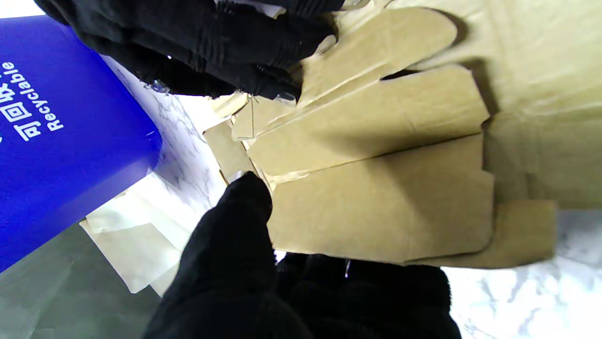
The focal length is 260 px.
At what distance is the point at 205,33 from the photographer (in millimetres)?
101

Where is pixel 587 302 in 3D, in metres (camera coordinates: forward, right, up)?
(0.124, 0.145, -0.060)

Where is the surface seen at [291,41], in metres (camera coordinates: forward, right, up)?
(0.116, -0.002, 0.063)

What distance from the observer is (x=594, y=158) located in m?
0.093

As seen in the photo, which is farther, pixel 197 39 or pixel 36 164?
pixel 36 164

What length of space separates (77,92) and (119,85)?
1.70 inches

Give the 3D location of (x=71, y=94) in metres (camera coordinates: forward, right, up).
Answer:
(0.270, -0.239, 0.091)

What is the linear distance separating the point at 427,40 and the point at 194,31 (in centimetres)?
9.2

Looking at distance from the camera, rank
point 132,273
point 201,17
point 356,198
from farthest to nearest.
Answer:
point 132,273 → point 356,198 → point 201,17

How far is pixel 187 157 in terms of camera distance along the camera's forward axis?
1.037 ft

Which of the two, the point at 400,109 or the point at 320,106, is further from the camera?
the point at 320,106

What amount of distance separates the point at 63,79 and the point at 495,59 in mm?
371

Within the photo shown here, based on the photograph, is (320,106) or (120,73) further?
(120,73)

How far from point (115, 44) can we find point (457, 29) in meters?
0.155

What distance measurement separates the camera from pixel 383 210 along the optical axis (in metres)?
0.114

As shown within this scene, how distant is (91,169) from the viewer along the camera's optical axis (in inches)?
10.75

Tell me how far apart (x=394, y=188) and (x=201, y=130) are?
0.685 ft

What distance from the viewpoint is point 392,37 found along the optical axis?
110 mm

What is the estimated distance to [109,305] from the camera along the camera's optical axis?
594 mm

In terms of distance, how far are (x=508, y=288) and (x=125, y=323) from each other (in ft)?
2.320

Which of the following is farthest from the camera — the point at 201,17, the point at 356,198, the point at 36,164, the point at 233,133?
the point at 36,164

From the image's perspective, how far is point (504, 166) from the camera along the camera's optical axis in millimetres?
105

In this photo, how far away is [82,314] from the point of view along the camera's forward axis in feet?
1.867
